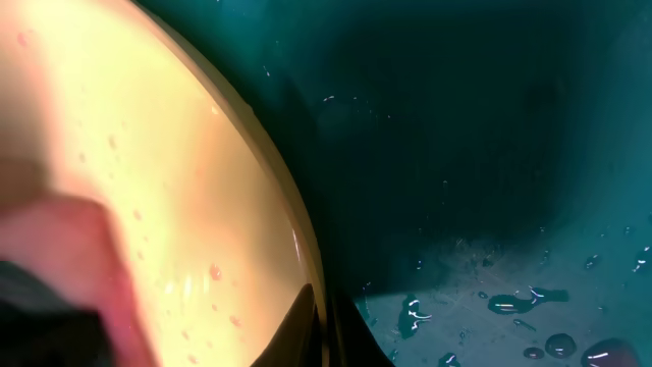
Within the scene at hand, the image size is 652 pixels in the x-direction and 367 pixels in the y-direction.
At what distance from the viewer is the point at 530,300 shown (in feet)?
0.27

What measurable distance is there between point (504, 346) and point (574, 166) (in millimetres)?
52

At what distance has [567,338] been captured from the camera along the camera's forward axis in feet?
0.27

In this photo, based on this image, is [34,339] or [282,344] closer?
[282,344]

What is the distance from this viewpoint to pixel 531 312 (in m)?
0.08

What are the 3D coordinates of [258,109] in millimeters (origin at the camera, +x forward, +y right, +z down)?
(87, -17, -19)

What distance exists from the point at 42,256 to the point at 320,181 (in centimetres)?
11.4

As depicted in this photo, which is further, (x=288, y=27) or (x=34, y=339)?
(x=34, y=339)

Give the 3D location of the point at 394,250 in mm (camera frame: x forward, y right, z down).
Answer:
(89, 19, 18)

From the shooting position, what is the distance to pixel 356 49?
0.07 metres

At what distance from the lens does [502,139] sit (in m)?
0.07

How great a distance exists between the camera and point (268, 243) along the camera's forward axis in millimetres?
98

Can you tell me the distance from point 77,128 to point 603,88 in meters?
0.14

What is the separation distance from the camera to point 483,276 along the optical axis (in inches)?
3.32

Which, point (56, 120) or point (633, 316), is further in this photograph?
point (56, 120)

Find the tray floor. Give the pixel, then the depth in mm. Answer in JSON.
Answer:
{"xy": [509, 305], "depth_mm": 85}

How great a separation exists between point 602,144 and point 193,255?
11.3 centimetres

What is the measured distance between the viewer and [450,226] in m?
0.08
